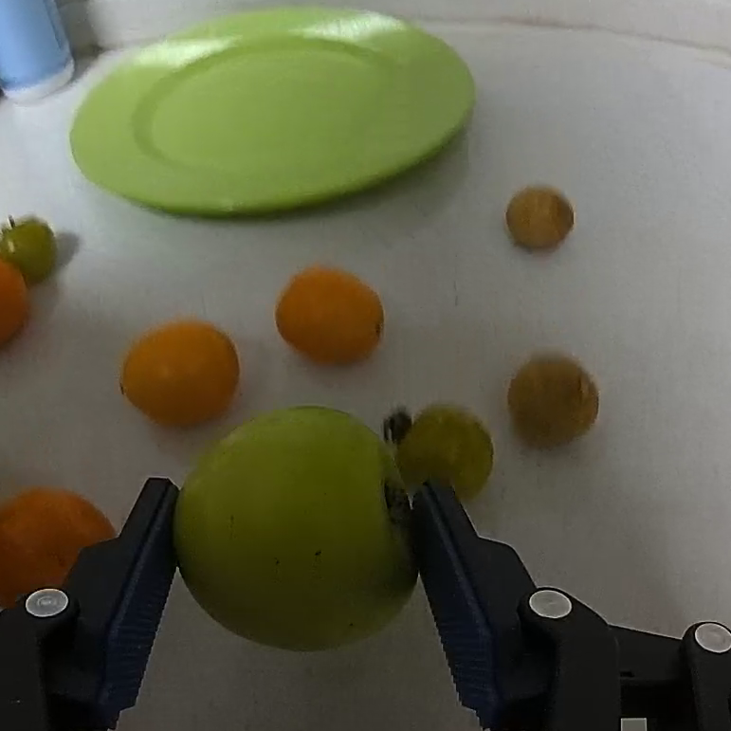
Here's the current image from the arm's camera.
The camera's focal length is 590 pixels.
Which half, bottom or top, does the orange @ x=180, y=372 occupy after the frame is given a three-quarter turn clockwise?
Answer: Bottom.
Scanning this image left to right, as in English, would you reach the orange @ x=180, y=372 after or before the centre?
Answer: Before.
